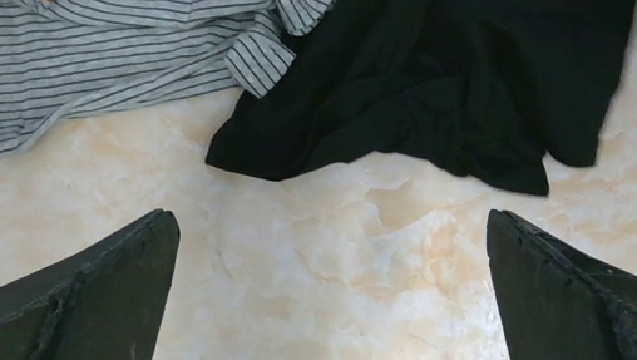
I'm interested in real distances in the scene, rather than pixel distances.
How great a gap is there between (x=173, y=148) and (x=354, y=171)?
115 mm

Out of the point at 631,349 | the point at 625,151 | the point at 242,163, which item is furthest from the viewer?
the point at 625,151

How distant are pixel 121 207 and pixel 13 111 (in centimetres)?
9.1

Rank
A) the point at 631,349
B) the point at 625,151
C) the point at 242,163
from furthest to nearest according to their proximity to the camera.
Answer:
the point at 625,151
the point at 242,163
the point at 631,349

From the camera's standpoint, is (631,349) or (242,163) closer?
(631,349)

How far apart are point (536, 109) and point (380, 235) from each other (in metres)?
0.121

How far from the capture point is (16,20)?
0.343 m

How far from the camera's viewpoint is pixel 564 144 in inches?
12.73

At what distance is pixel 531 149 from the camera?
13.34 inches

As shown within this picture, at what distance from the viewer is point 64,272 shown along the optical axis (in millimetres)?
100

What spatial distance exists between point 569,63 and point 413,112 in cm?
9.4

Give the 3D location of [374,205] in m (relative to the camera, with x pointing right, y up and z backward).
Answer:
(0.035, -0.016, -0.345)

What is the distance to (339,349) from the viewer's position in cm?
33.6

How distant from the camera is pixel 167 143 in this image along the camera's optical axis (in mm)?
345

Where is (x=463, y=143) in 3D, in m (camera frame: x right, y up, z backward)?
(0.090, 0.023, -0.335)

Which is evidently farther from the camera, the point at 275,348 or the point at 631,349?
the point at 275,348

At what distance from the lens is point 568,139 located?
12.66 inches

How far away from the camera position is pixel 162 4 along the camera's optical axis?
1.117 ft

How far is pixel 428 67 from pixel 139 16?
0.185 metres

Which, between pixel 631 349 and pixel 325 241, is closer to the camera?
pixel 631 349

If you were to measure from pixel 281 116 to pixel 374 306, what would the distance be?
5.14 inches

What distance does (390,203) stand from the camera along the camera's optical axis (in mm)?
345

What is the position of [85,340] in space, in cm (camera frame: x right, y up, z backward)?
(-4.1, -2.8, -9.8)
